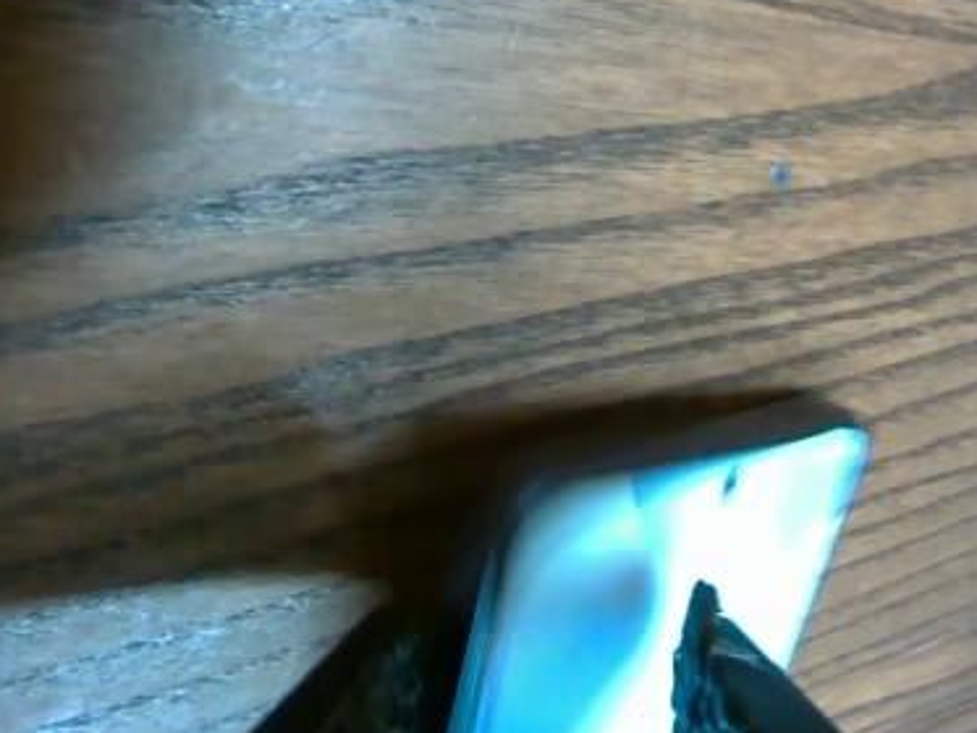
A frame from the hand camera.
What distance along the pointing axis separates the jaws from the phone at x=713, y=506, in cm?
About 1.8 cm.
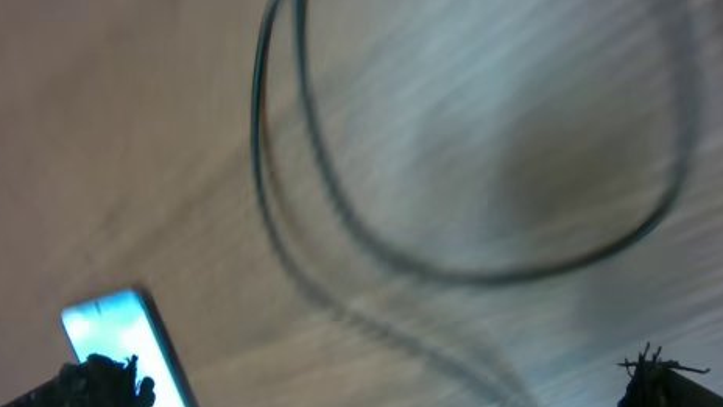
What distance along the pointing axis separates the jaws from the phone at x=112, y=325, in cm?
About 19.7 cm.
